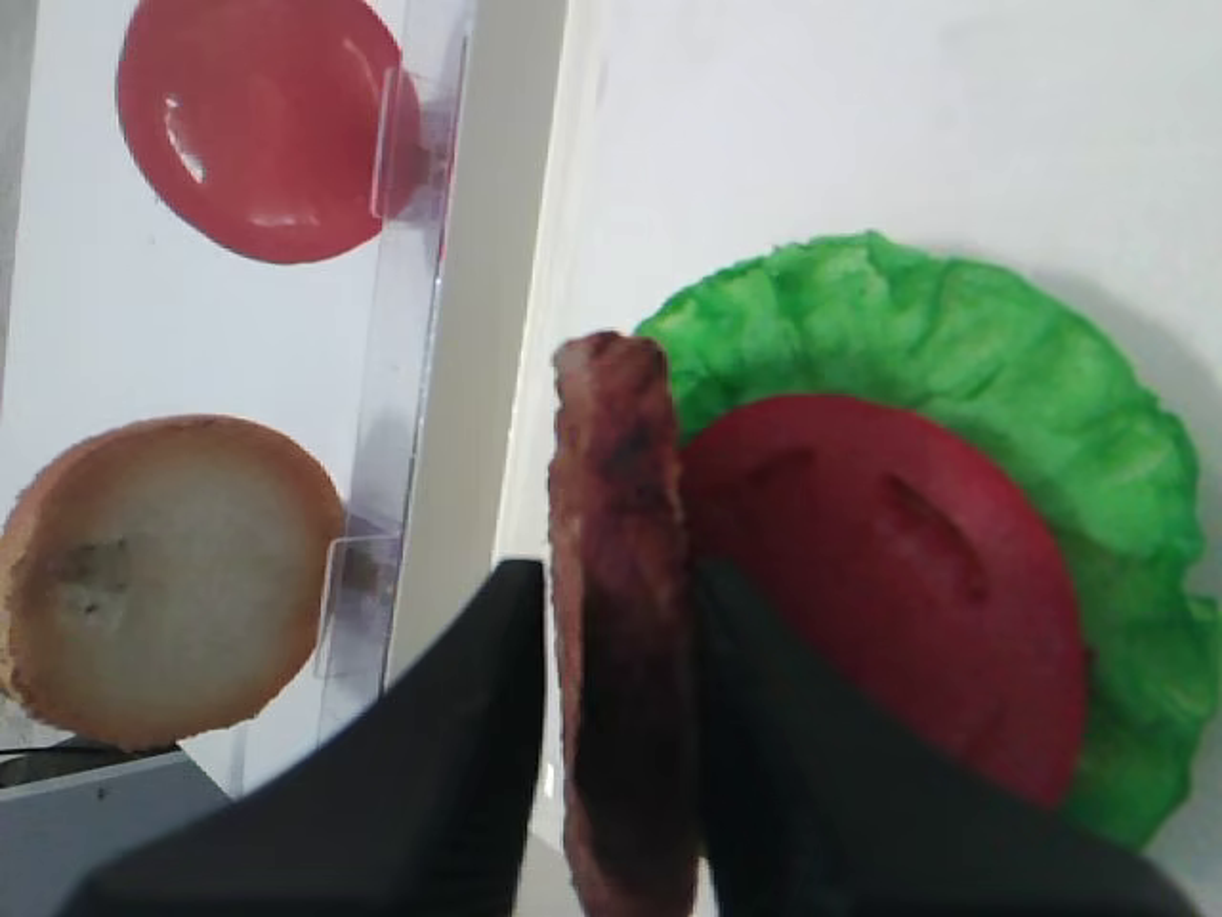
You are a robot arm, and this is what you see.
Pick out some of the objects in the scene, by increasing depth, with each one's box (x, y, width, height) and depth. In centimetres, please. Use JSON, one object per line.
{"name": "red toy tomato slice", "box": [684, 395, 402, 411], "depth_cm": 14.4}
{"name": "green toy lettuce", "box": [638, 233, 584, 613], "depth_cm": 14.7}
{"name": "clear plastic container", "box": [498, 0, 724, 915], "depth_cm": 15.9}
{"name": "red toy tomato slice", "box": [116, 0, 283, 264], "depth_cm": 24.2}
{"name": "clear plastic container", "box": [0, 0, 472, 795], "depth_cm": 45.4}

